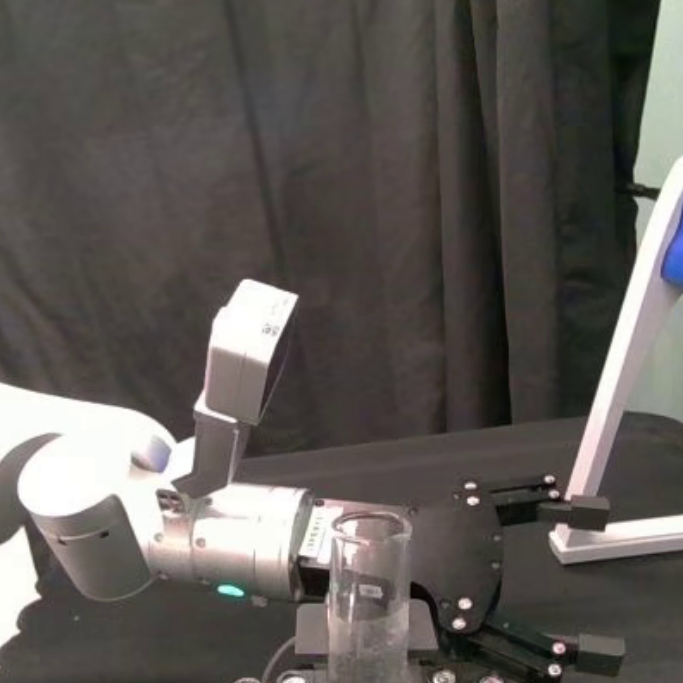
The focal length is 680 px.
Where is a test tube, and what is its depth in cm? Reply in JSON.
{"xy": [371, 563], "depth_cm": 14.1}
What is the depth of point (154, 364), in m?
1.233
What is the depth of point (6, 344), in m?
1.215
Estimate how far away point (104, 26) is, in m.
1.051
